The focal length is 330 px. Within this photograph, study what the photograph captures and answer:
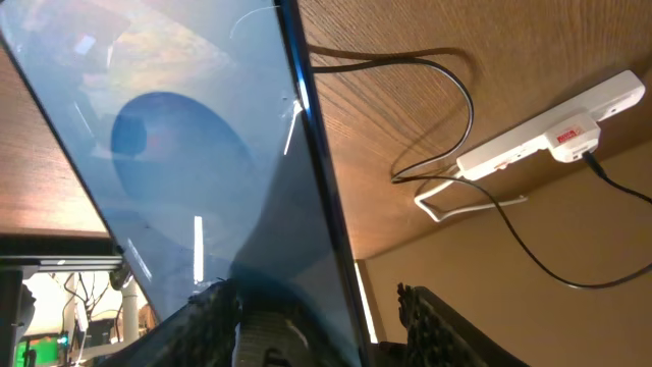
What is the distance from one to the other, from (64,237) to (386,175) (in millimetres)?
379

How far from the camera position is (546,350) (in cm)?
65.8

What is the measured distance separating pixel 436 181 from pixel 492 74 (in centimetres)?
23.6

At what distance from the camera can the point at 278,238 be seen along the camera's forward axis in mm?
82

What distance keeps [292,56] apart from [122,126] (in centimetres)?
4.9

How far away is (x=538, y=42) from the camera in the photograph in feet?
0.907

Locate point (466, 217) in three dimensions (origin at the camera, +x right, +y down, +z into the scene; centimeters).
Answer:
(33.6, 8.1, 79.4)

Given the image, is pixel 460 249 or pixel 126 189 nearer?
pixel 126 189

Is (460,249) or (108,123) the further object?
(460,249)

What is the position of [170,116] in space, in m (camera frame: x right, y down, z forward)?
(-0.035, -0.015, 0.075)

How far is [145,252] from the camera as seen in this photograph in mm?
102

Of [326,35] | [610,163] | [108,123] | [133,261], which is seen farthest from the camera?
[610,163]

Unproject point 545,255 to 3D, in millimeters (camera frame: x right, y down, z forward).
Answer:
(468, 152, 700)

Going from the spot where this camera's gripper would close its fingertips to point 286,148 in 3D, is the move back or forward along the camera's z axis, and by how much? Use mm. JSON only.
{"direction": "back", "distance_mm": 26}

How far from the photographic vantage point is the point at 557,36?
277 millimetres

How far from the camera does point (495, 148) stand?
0.428 meters

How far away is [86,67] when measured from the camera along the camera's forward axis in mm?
75

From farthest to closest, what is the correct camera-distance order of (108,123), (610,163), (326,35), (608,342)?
1. (610,163)
2. (608,342)
3. (326,35)
4. (108,123)

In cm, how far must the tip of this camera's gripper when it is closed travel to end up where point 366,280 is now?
89.4

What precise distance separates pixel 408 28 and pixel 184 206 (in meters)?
0.201

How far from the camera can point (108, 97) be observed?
0.078 metres

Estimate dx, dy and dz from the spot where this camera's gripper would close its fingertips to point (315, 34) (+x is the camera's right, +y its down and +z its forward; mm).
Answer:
(-6, -129, 114)

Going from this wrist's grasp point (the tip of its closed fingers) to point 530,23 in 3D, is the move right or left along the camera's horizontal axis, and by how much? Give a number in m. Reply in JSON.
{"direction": "right", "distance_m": 0.159}

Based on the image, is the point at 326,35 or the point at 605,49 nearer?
the point at 326,35

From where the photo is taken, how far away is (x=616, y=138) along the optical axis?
0.564m

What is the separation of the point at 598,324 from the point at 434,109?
0.608 metres

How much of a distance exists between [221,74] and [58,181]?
289 mm
